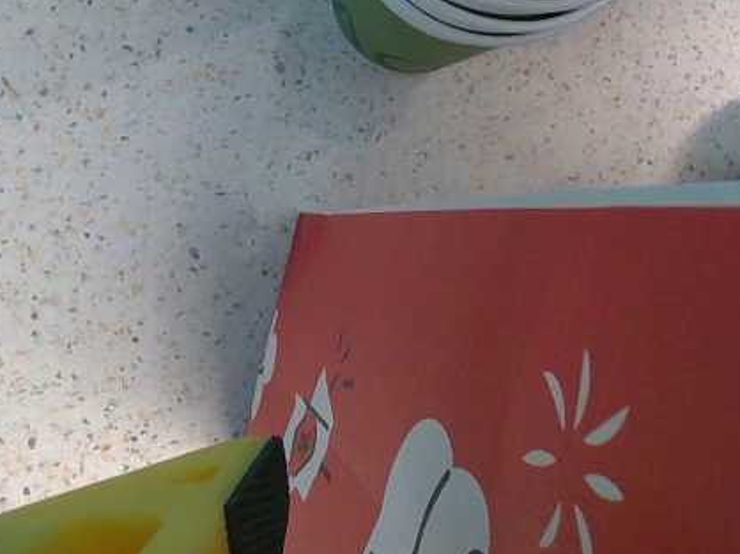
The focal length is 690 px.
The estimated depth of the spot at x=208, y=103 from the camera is 0.283 m.
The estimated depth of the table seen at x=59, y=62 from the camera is 0.271 m.
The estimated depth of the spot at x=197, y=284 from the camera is 0.289 m.
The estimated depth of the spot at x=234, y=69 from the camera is 0.284 m.
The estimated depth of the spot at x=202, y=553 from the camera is 0.066 m.
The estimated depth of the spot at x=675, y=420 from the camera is 0.063 m.
